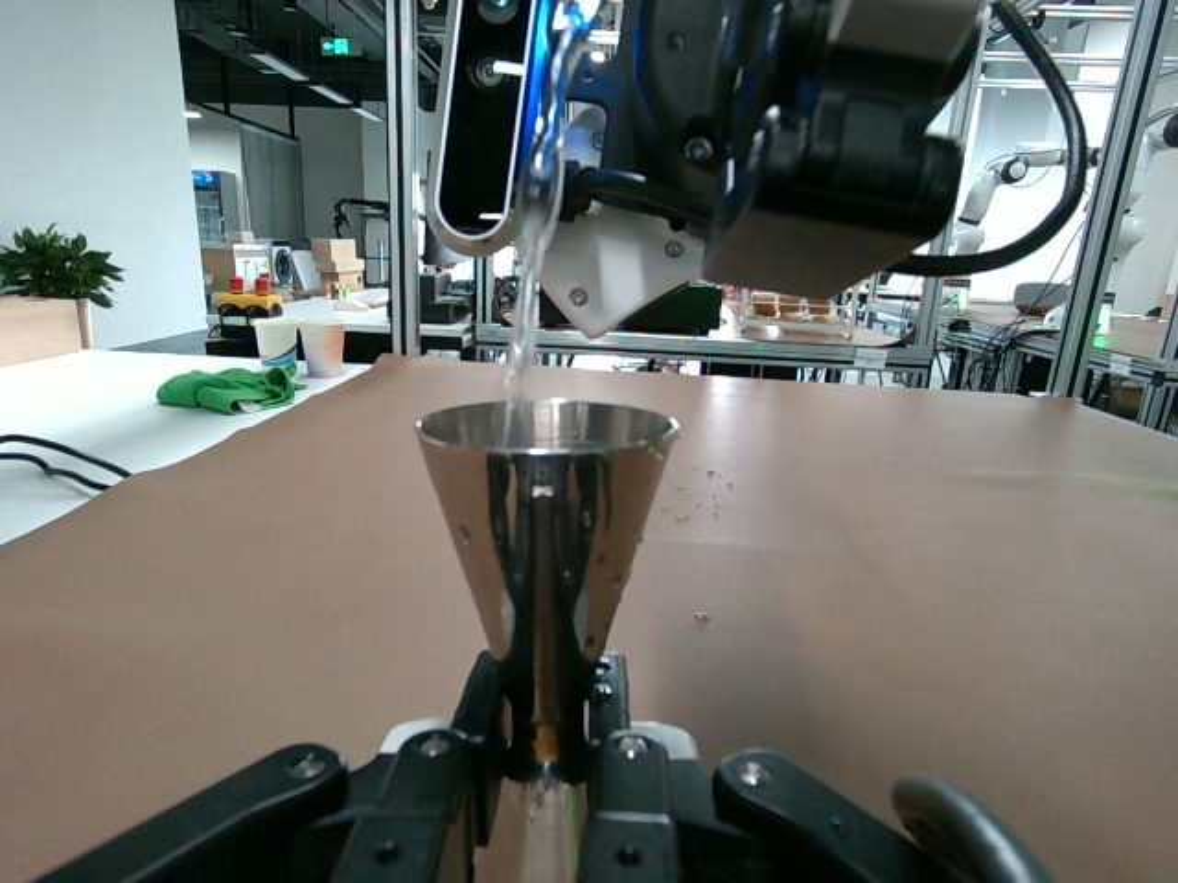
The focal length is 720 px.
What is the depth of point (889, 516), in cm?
62.4
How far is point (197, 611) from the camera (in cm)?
41.4
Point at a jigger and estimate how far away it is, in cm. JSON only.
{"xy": [545, 486], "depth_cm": 11.8}
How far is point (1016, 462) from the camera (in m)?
0.810
